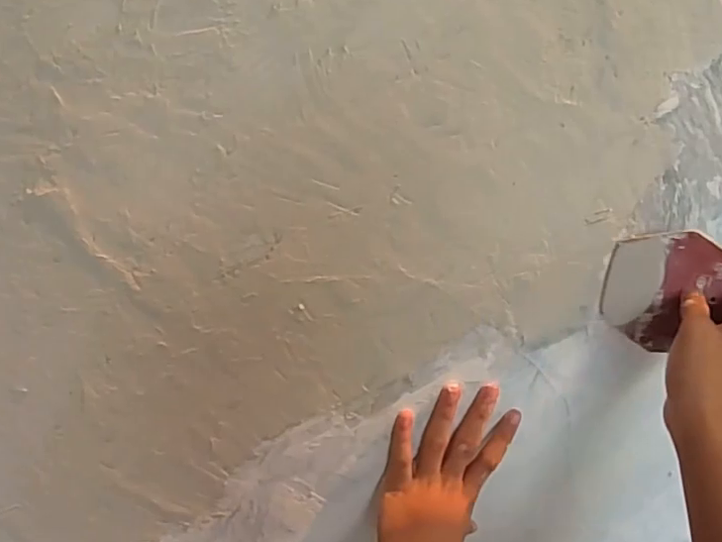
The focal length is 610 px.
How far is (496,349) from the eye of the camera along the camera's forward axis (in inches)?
17.08

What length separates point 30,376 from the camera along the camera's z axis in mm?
357

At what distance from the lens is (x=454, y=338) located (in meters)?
0.421

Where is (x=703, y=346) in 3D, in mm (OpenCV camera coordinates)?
(219, 43, 346)

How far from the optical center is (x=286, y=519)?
45.8cm

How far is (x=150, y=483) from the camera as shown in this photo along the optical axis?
41.2 centimetres

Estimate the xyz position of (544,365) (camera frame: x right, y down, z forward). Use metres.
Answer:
(0.141, 0.071, 0.448)

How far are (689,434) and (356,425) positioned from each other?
23.5 centimetres

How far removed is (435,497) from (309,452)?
10.1 cm

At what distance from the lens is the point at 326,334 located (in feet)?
1.305

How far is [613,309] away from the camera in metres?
0.432

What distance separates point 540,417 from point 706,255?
0.187 meters

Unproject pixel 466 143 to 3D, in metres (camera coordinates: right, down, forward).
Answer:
(0.063, -0.079, 0.365)

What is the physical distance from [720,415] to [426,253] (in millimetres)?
221

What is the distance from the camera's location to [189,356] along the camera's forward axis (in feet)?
1.248

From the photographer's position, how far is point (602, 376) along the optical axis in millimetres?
471
